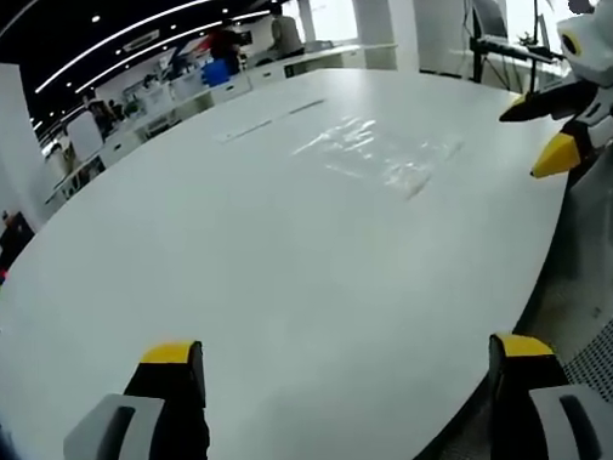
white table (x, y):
(251, 296)
